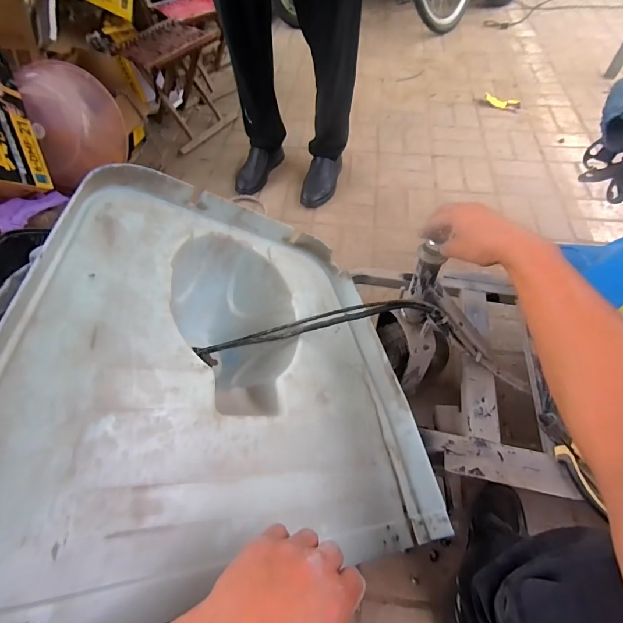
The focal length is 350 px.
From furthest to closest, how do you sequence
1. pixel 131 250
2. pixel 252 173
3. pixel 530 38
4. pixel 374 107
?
1. pixel 530 38
2. pixel 374 107
3. pixel 252 173
4. pixel 131 250

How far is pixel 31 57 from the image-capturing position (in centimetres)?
102.8

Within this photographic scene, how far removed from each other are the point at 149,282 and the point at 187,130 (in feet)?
3.672

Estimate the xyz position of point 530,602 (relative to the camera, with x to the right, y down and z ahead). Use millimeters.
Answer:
(180, 239, 291)

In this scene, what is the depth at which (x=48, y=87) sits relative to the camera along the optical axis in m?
1.020

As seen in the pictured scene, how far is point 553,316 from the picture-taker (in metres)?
0.330

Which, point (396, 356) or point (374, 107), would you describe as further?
point (374, 107)

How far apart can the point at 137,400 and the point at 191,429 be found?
6.2 cm

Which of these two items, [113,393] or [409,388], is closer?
[113,393]

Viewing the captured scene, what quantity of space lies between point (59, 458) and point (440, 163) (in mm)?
1325

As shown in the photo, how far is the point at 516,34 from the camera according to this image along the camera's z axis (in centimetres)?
174.1

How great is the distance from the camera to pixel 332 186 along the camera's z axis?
1.142 metres

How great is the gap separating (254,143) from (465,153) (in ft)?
2.471

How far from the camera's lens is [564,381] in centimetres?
31.0

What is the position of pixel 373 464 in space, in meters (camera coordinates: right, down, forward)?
(0.087, 0.213, 0.494)

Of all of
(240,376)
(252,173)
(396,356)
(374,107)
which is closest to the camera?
(240,376)

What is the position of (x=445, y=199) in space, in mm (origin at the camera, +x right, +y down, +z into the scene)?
(438, -367, 1142)

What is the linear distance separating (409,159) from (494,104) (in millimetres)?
511

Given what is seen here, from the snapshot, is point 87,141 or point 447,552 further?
point 87,141

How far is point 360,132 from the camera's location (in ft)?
4.502

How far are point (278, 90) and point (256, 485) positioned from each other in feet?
5.523

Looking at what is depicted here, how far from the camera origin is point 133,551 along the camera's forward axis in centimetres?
29.8

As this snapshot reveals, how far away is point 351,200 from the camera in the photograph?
114.2 cm
